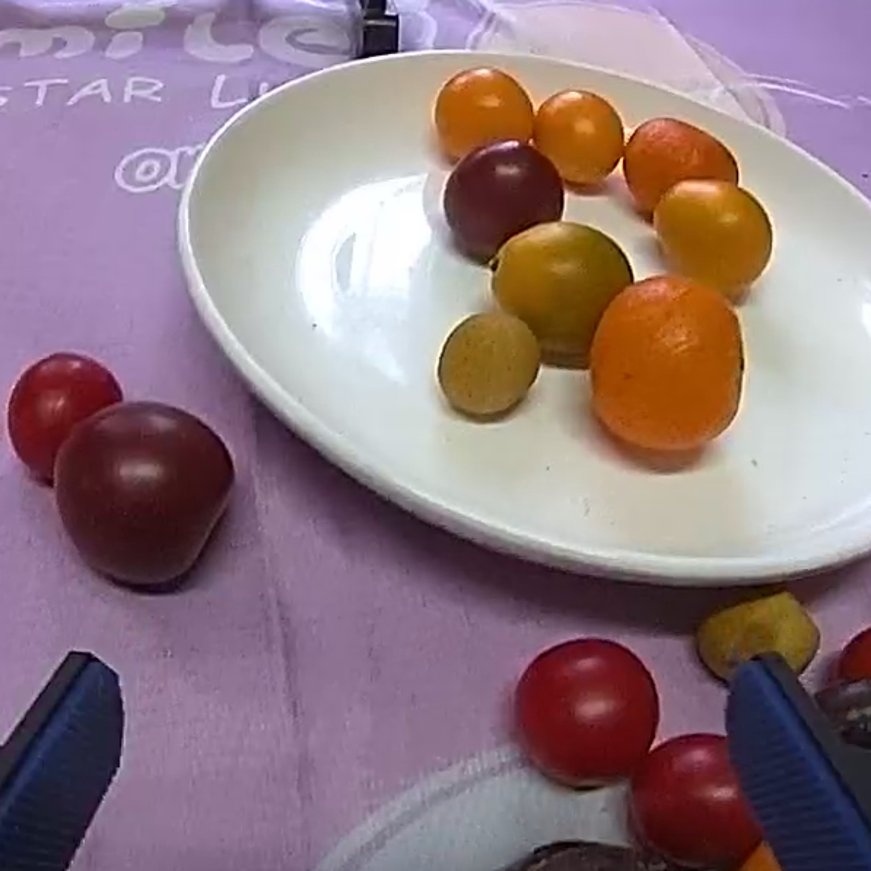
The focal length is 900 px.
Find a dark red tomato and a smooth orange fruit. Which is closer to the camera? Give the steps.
Dark red tomato: pixel (584, 699), depth ~ 17.0 cm
Smooth orange fruit: pixel (666, 350), depth ~ 21.5 cm
Comparison: 17.0 < 21.5
Answer: dark red tomato
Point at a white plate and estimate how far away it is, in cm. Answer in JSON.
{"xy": [326, 272], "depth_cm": 27.8}
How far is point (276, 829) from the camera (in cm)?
16.8
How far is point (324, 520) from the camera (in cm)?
22.1
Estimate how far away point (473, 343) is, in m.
0.232
